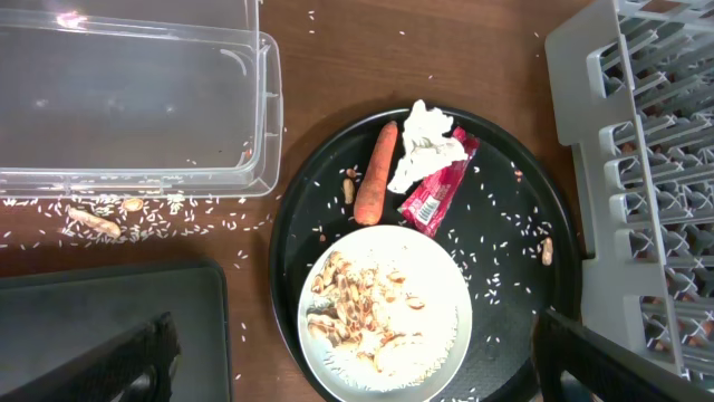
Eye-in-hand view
Depth reading at the spot at 650,329? I need it in mm. Answer: 381 millimeters.
From this vantage point, how far off is the spot at 336,337? I need it in mm. Answer: 367 millimeters.
Give the depth of the spot at 319,189 relative to the camera. I need it in mm. Answer: 401 millimeters.
Check: the spot at 248,38 nearer than 300 millimeters to camera? Reply YES or NO. Answer: NO.
Tell me if the spot at 605,79 is farther away than the spot at 320,331. Reply YES or NO. Answer: YES.
Looking at this photo, what's the depth of the spot at 356,67? I need it in mm. Answer: 442 millimeters.
How far apart, point to point, are the spot at 605,79 and the spot at 356,67? I need it in mm. Answer: 300 millimeters.
